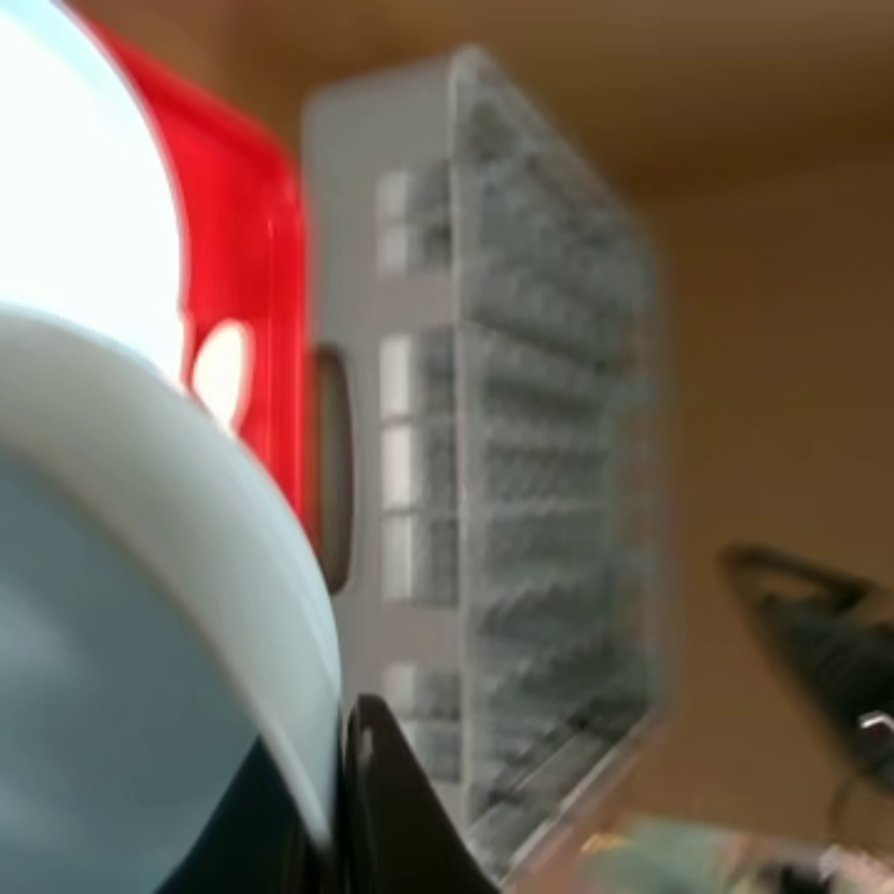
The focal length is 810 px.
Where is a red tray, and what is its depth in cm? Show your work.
Location: (234, 177)
Edges: (193, 86), (302, 517)
Size in the image = sqrt((302 - 193)**2 + (517 - 86)**2) = 445 px
Physical size ~ 23.0 cm
Distance from the camera = focal length * physical size / size in the image = 810 * 23.0 / 445 = 41.9 cm
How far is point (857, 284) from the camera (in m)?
0.877
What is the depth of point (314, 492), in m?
0.485
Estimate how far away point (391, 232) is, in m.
0.472
